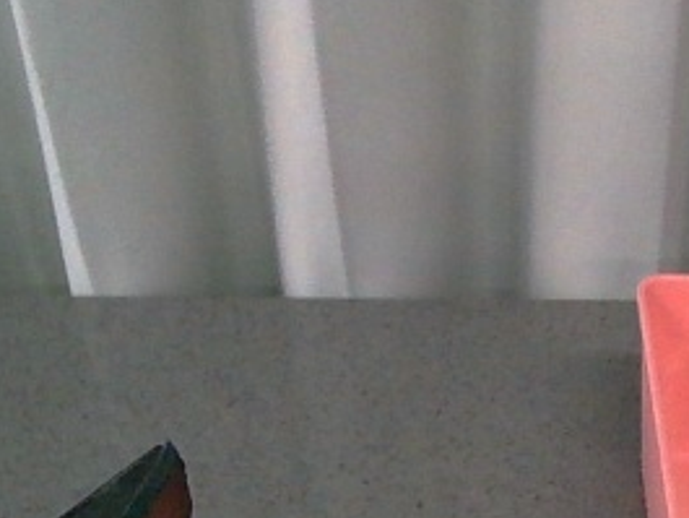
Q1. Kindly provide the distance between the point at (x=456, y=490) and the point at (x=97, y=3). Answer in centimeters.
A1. 34.2 centimeters

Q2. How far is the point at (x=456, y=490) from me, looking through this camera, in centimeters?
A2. 52.1 centimeters

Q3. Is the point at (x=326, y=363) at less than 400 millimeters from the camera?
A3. No

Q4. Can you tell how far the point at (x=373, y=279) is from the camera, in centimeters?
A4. 68.4 centimeters

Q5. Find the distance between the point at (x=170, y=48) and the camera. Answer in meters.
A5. 0.650 meters

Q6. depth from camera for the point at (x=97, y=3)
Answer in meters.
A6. 0.619 meters

